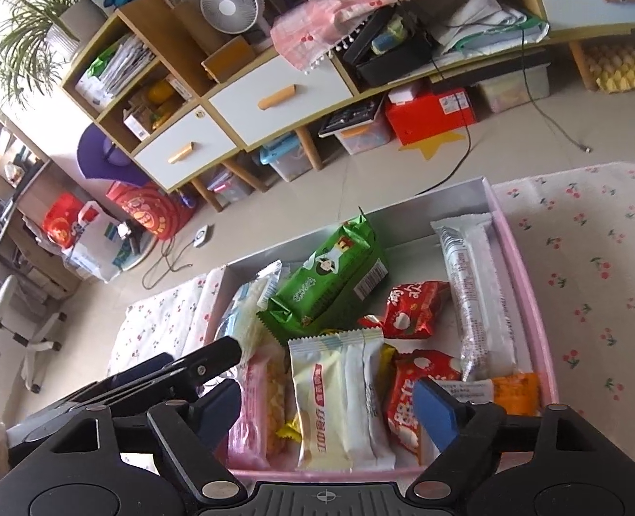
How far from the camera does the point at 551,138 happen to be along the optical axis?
0.697 metres

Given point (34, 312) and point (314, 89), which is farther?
point (34, 312)

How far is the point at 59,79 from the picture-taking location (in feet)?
3.193

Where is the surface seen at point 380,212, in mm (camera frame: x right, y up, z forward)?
(49, 37, 283)

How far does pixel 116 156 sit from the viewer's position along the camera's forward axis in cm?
116.0

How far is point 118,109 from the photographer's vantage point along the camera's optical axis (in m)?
1.036

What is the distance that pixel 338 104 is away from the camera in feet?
2.976

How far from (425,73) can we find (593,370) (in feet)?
2.678

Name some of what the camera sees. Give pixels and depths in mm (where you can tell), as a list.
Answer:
- box (526, 302)
- pink packet (258, 408): 239 mm
- pale yellow packet (340, 399): 203 mm

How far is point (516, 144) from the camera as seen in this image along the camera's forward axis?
744 mm

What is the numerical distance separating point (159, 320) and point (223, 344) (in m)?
0.322

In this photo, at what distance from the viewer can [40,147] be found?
1434mm

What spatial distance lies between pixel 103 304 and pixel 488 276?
1.823 meters

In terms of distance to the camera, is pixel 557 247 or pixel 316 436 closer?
pixel 316 436

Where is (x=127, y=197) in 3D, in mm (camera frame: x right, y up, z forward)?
(-775, 265, 1325)

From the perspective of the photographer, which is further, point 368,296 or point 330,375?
point 368,296

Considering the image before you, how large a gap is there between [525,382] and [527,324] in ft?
0.113

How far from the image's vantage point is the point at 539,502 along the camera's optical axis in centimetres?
4.2
